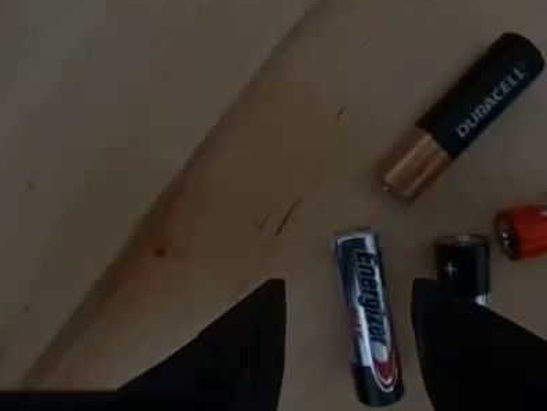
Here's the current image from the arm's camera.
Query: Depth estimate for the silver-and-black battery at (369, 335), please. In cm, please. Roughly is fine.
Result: 12
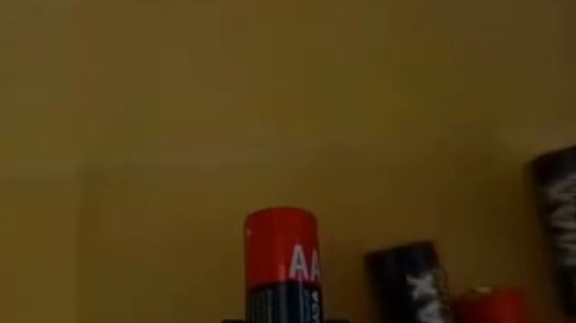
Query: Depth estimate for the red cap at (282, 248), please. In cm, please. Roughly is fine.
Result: 9
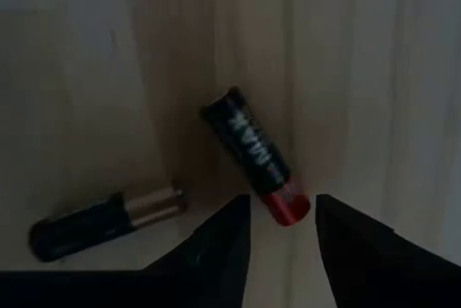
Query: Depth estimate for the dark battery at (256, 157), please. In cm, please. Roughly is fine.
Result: 10
